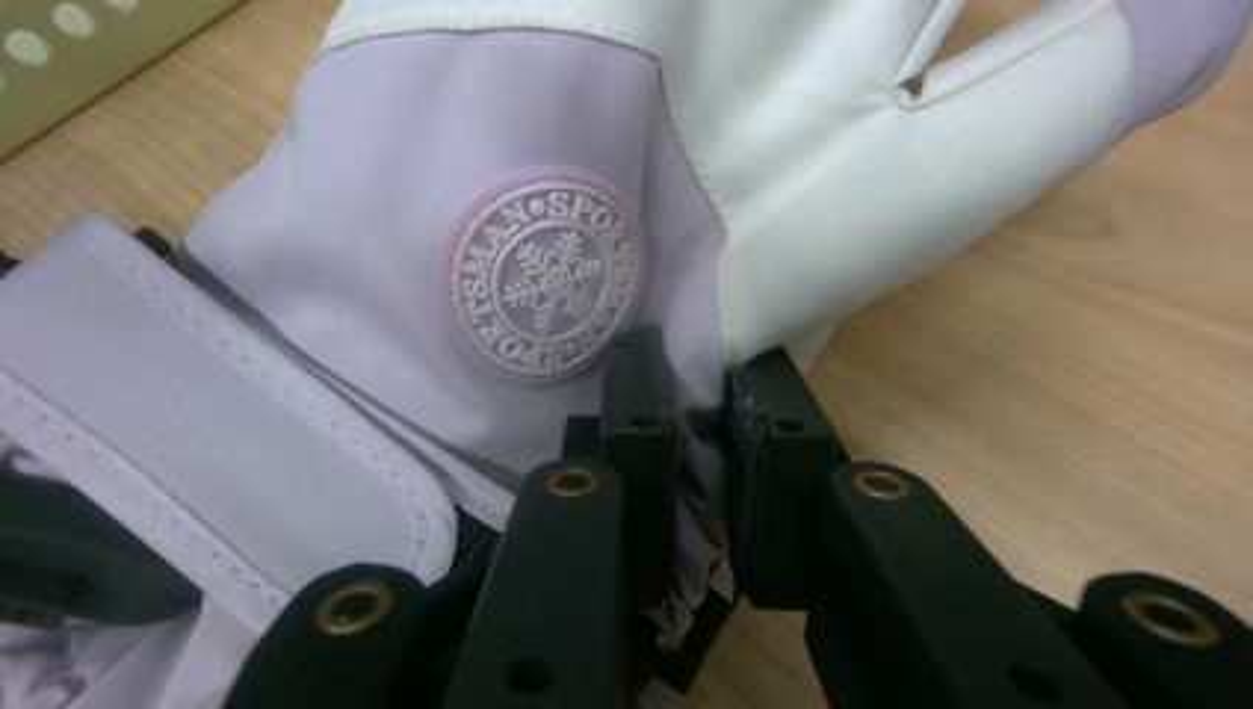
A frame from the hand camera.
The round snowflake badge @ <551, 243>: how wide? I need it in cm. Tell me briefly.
The width across the round snowflake badge @ <551, 243> works out to 2.8 cm.
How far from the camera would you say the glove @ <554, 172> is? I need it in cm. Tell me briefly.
The glove @ <554, 172> is at a depth of 8.5 cm.
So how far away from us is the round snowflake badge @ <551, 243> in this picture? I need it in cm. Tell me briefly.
In camera coordinates, the round snowflake badge @ <551, 243> has a depth of 8.8 cm.
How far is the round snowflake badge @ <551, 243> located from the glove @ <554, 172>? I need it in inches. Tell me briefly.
Measured in 3D, the distance from the round snowflake badge @ <551, 243> to the glove @ <554, 172> is 0.4 in.
